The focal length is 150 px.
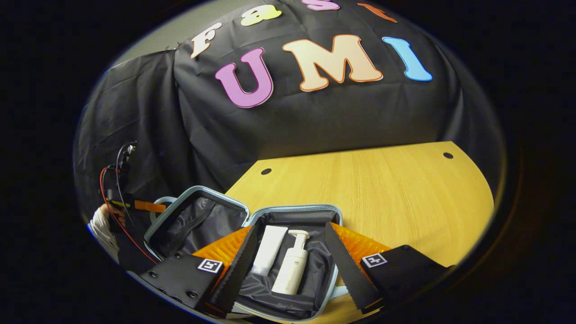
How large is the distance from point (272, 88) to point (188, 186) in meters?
0.863

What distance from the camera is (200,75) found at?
0.588m

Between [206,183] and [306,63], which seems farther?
[206,183]

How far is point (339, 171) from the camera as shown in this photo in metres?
0.570

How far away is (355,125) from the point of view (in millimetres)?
608

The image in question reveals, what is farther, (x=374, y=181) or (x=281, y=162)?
(x=281, y=162)

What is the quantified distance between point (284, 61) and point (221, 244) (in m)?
0.726

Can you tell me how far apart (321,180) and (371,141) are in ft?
1.193

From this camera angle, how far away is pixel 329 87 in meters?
0.522

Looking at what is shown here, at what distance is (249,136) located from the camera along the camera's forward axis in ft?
2.561

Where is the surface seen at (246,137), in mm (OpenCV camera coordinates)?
(-234, -188, 787)

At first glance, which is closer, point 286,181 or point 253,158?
point 286,181

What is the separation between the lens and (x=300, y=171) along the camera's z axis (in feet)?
2.187

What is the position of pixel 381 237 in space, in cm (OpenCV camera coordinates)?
(23.1, 20.0, 25.5)

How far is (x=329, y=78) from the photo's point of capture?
1.601ft

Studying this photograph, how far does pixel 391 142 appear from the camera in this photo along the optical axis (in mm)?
602

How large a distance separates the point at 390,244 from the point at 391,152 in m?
0.524
